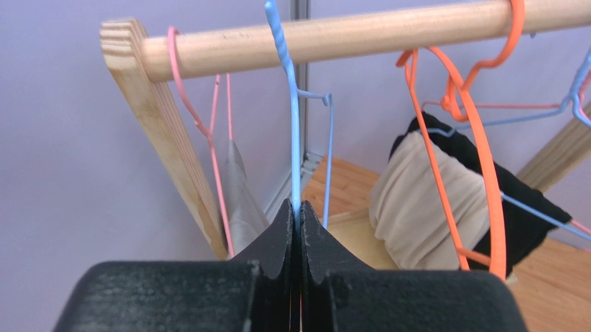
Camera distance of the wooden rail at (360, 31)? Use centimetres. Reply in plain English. Looking through the camera, the wooden rail at (360, 31) is about 20.2 centimetres away.
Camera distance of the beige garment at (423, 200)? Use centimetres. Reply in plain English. Looking through the camera, the beige garment at (423, 200) is about 45.5 centimetres away.
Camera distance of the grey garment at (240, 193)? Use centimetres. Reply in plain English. Looking through the camera, the grey garment at (240, 193) is about 37.9 centimetres away.
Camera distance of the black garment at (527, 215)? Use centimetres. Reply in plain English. Looking through the camera, the black garment at (527, 215) is about 34.5 centimetres away.
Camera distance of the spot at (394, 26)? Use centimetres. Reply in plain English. Looking through the camera, the spot at (394, 26) is about 20.4 centimetres away.
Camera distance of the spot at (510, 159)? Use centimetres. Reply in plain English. Looking through the camera, the spot at (510, 159) is about 62.6 centimetres away.
